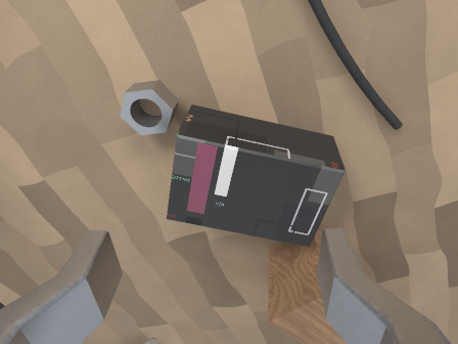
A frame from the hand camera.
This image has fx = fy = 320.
Input: What horizontal-and-vertical displacement aligns the gripper with the nut at <142, 117>? [metres]
Output: left: 0.034, up: 0.028
Input: Report the distance the box at <253, 176> lies ahead of the fingertips along the gripper's heading. [metres] Digits only.
Output: 0.022
Input: To get the tool pointing straight at the block at <303, 300>, which way do I go and by how much? [metres]
Output: right: 0.034, down: 0.043
Input: With respect to the gripper, is the box at <253, 176> located on the left or on the right?
Output: right
Input: What forward distance along the gripper's axis separates the fingertips from the nut at <142, 117>? [metres] Digits only.
Output: 0.046
Input: Determine whether the point at <402, 126> is within 0.05 metres of the end-effector fingertips. Reply YES or NO.
Output: NO
Input: How much distance separates the camera from the block at <303, 300>? [metres] Digits only.
Output: 0.139
